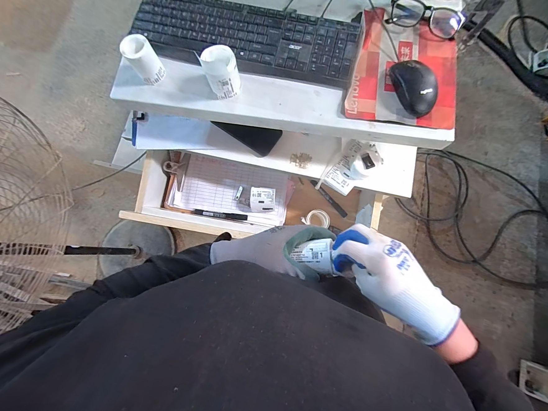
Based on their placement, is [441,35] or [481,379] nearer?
[481,379]

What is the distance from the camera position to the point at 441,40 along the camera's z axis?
0.447m

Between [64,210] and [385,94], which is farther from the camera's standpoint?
[64,210]

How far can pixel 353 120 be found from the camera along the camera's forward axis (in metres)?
0.424

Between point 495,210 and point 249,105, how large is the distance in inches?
69.67

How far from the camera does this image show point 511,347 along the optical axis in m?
1.313

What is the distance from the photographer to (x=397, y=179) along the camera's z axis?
1.653 feet

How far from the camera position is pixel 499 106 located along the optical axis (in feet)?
5.216

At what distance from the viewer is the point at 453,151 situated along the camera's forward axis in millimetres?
1557

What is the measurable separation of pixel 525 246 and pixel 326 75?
1.799m

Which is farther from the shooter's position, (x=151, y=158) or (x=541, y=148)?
(x=541, y=148)

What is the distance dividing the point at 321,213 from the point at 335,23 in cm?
40.5

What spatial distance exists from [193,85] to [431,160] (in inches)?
62.95

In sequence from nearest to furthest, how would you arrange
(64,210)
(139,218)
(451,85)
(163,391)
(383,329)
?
1. (163,391)
2. (383,329)
3. (451,85)
4. (139,218)
5. (64,210)

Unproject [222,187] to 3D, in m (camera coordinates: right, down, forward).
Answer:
(-0.141, -0.049, 0.649)

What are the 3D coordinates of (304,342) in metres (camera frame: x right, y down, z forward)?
(0.026, 0.117, 0.203)

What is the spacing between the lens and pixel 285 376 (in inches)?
7.26

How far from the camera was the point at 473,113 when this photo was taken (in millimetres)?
1600

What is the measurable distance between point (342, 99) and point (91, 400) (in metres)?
0.484

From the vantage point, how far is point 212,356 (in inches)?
7.20

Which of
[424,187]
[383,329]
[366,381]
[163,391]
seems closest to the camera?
[163,391]

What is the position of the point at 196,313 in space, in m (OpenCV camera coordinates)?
(-0.066, 0.091, 0.200)

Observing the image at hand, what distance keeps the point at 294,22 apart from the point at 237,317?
49.8 centimetres
